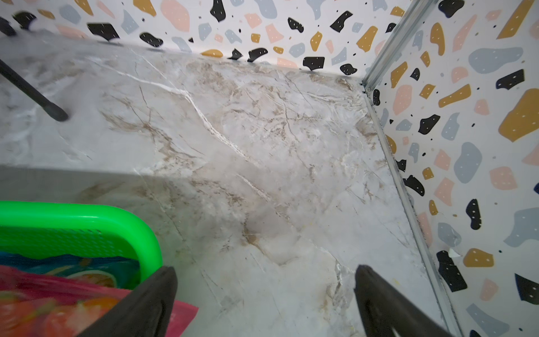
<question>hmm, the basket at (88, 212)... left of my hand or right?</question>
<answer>left</answer>
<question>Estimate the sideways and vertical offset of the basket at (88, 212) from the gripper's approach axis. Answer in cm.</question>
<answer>16.1 left, 2.2 down</answer>
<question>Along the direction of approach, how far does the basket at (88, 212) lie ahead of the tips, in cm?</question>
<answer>7.1</answer>
